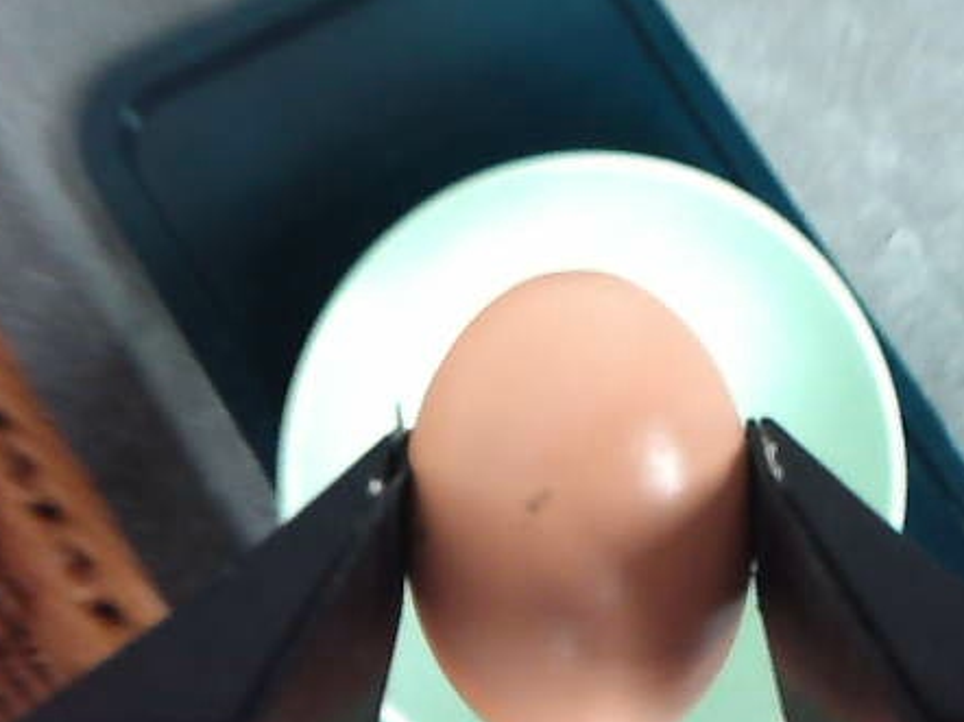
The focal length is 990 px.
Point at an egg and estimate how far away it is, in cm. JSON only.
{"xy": [576, 439], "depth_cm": 10.5}
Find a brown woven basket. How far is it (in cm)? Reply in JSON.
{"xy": [49, 557], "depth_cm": 19.0}
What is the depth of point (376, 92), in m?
0.28
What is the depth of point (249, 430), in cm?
26.0
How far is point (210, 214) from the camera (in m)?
0.27
